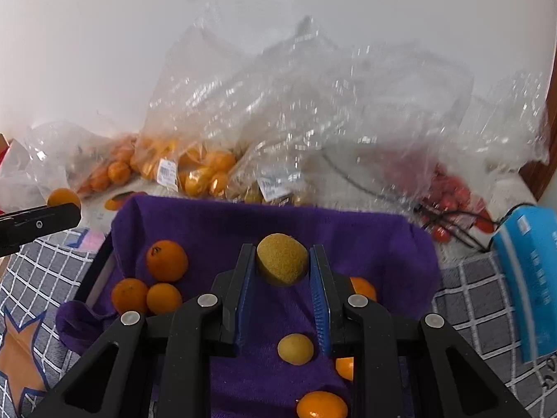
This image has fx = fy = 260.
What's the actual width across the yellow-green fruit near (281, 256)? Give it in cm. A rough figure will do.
2

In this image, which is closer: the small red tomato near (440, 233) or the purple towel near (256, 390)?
purple towel

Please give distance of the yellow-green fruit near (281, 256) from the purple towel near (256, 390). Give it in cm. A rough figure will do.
14

